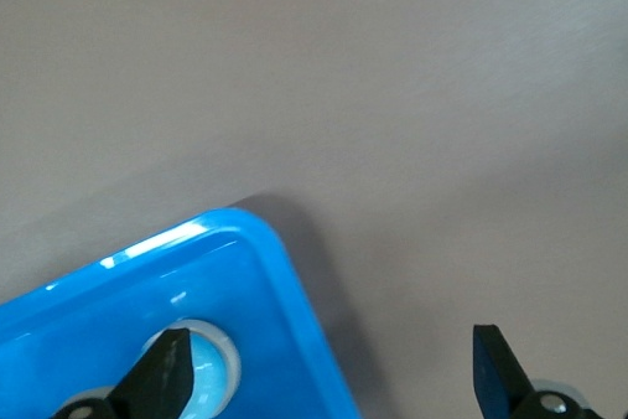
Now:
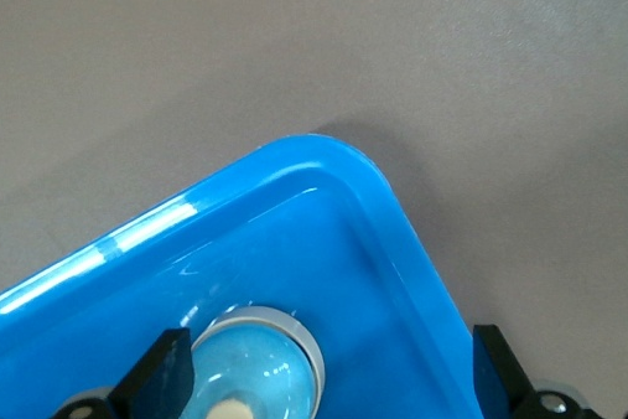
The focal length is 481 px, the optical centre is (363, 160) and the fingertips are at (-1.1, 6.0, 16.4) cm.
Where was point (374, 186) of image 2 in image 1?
[274, 248]
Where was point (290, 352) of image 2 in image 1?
[214, 354]
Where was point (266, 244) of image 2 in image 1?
[205, 276]
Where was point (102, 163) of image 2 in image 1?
[96, 208]
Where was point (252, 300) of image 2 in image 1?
[190, 315]
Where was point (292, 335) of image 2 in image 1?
[217, 343]
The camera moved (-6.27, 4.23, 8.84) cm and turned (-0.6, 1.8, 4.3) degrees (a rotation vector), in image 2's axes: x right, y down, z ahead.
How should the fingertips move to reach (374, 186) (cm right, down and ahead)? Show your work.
Match in image 1: (274, 248)
Lens distortion: small
Without the rotation = (274, 248) rotated by (0.6, -1.8, -4.3) degrees = (265, 250)
Parallax in x = 265 - 374 = -109 px
Pixels from centre = 265 - 363 = -98 px
Depth = (focal length · move right - pixels from centre · move ahead) / parallax = (481 · (-6.27) - (-98) · 8.84) / (-109) = (-3015.87 - (-866.32)) / (-109) = -2149.55 / (-109) = 19.7 cm
Right of the camera = (x - centre x) · depth / focal length = (374 - 363) · 19.7 / 481 = 0.5 cm
Down from the camera = (y - centre y) · depth / focal length = (186 - 160) · 19.7 / 481 = 1.1 cm
From the fingertips = (right, down, depth) - fingertips = (0.5, 1.1, 19.7) - (-1.1, 6.0, 16.4) = (1.6, -4.9, 3.3) cm
Between the fingers? no
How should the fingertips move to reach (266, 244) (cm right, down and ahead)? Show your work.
Match in image 1: (205, 276)
Lens distortion: small
Without the rotation = (205, 276) rotated by (0.6, -1.8, -4.3) degrees = (198, 284)
Parallax in x = 198 - 266 = -68 px
Pixels from centre = 198 - 363 = -165 px
Depth = (focal length · move right - pixels from centre · move ahead) / parallax = (481 · (-6.27) - (-165) · 8.84) / (-68) = (-3015.87 - (-1458.6)) / (-68) = -1557.27 / (-68) = 22.9 cm
Right of the camera = (x - centre x) · depth / focal length = (266 - 363) · 22.9 / 481 = -4.6 cm
Down from the camera = (y - centre y) · depth / focal length = (244 - 160) · 22.9 / 481 = 4.0 cm
From the fingertips = (right, down, depth) - fingertips = (-4.6, 4.0, 22.9) - (-1.1, 6.0, 16.4) = (-3.5, -2.0, 6.5) cm
Between the fingers? no
